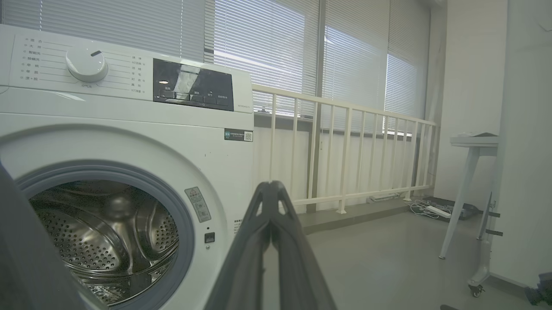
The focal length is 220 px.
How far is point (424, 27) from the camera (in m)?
2.312
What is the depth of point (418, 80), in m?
2.302
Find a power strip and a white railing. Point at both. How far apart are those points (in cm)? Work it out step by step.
Power strip: at (437, 211), depth ≈ 191.5 cm
White railing: at (418, 129), depth ≈ 224.6 cm
Difference across the image ≈ 77.4 cm
Depth difference = 224.6 − 191.5 = 33.1 cm
Distance = √(difference across the image² + depth difference²) = √(77.4² + 33.1²) = 84.2 cm
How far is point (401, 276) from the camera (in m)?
1.075
